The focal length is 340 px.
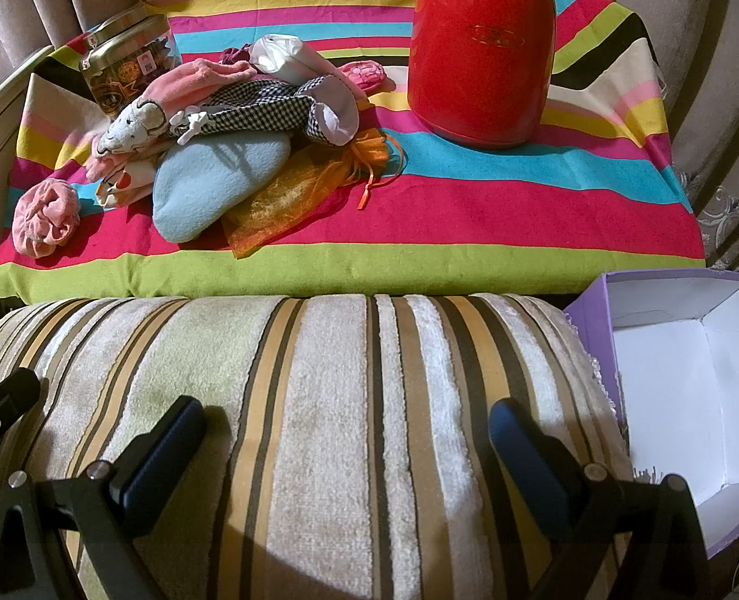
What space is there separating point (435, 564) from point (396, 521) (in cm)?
1.8

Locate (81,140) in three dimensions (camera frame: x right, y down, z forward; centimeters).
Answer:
(-41.5, -23.6, 31.8)

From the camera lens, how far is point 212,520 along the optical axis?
0.255ft

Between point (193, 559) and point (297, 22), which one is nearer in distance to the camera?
point (193, 559)

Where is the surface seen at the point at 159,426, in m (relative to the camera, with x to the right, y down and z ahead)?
(-0.062, 0.038, 0.082)

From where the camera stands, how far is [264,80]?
0.204 m

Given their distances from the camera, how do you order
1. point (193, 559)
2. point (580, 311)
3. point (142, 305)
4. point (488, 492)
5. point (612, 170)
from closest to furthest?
point (193, 559)
point (488, 492)
point (142, 305)
point (580, 311)
point (612, 170)

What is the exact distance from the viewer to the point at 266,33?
1.462 ft

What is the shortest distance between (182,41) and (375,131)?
0.514m

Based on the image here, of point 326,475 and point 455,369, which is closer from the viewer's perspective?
point 326,475

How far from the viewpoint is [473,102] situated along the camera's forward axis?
0.231m

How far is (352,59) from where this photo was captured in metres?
0.382

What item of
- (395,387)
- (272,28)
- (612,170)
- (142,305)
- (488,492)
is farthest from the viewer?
(272,28)

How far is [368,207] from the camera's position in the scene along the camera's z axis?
0.243 meters

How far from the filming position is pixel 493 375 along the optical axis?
0.414 ft

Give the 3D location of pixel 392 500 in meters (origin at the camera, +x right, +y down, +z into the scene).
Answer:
(0.008, 0.059, 0.088)

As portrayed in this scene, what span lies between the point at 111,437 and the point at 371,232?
0.197m

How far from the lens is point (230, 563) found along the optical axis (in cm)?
6.8

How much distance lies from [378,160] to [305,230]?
0.256 ft

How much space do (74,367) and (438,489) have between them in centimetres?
16.3

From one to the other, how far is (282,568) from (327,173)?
0.237 meters

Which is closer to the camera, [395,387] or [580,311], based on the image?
[395,387]

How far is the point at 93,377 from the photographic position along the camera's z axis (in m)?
0.110
